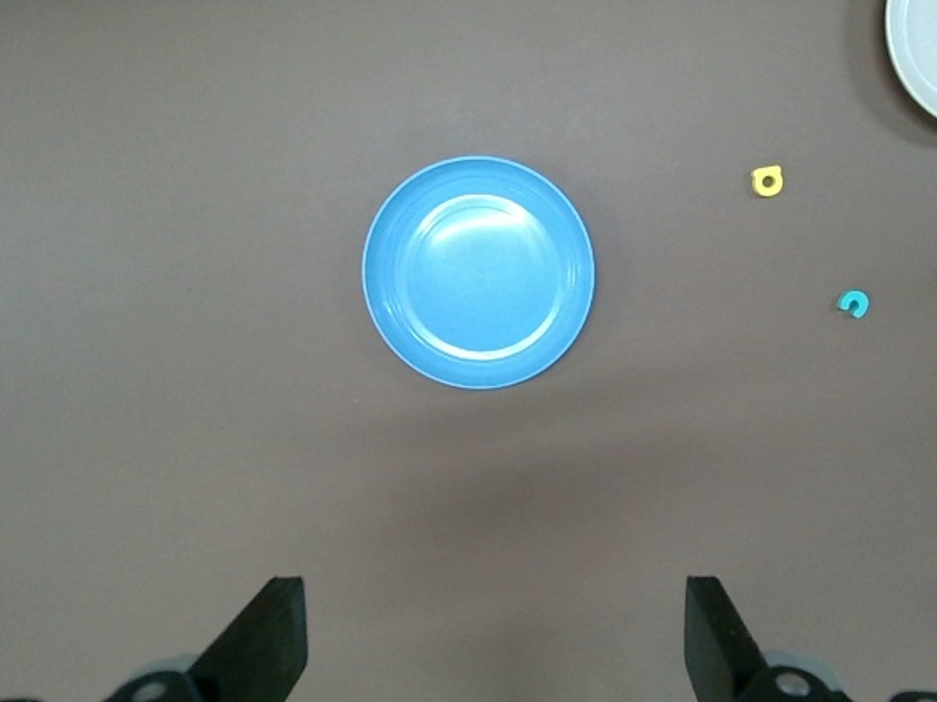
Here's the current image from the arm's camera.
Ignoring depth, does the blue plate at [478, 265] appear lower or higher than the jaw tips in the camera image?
higher
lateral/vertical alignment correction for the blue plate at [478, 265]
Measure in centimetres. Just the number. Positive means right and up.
(-4.2, +9.8)
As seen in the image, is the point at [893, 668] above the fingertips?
no
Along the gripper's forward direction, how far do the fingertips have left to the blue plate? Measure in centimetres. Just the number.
40.8
